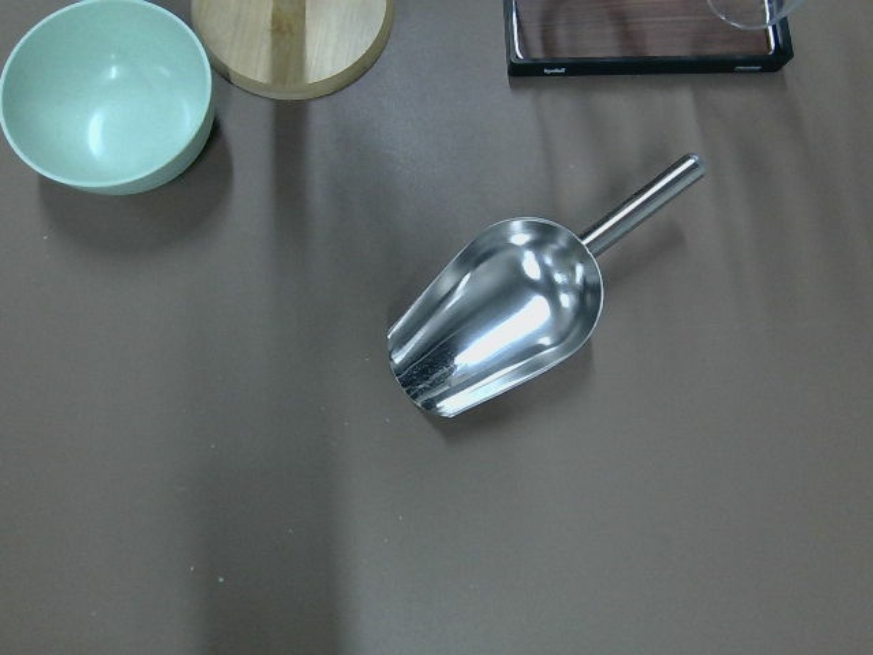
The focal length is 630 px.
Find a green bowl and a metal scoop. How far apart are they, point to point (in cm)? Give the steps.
Green bowl: at (107, 112), depth ≈ 44.8 cm
Metal scoop: at (513, 306), depth ≈ 41.9 cm
Difference across the image ≈ 31.8 cm
Depth difference = 44.8 − 41.9 = 2.9 cm
Total distance = √(difference across the image² + depth difference²) = √(31.8² + 2.9²) = 31.9 cm
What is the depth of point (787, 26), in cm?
48.3
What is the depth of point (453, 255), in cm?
44.7
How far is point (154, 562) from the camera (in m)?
0.40
